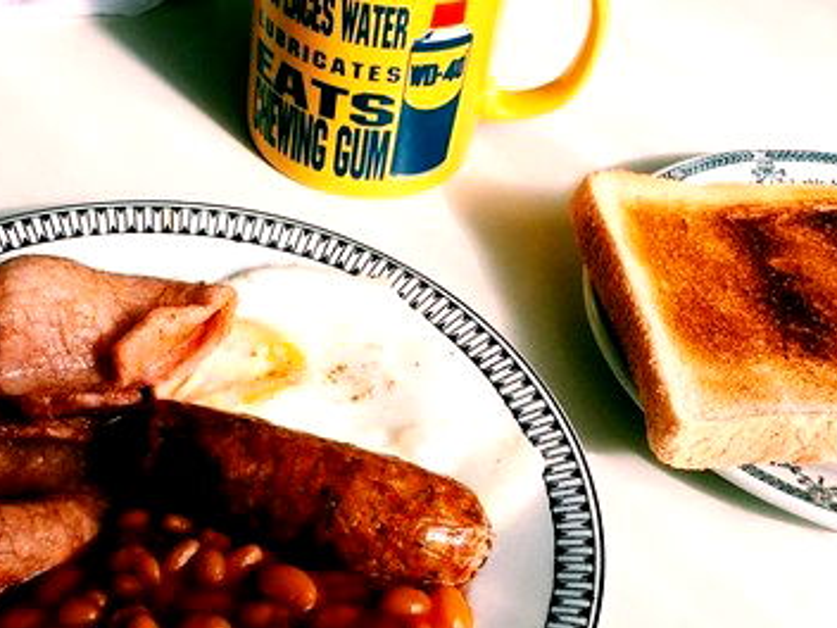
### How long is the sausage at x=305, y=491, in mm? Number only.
106

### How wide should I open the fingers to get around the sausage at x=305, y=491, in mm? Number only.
31

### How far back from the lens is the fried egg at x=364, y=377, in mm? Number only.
586

